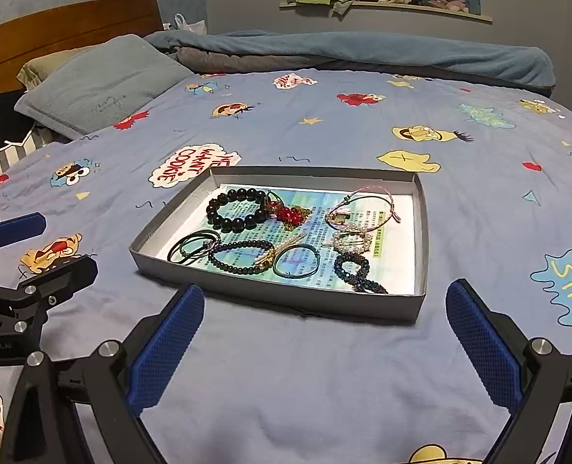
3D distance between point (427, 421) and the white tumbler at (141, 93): No white tumbler visible
can see the shallow grey tray: 1
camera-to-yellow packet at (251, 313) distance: No yellow packet visible
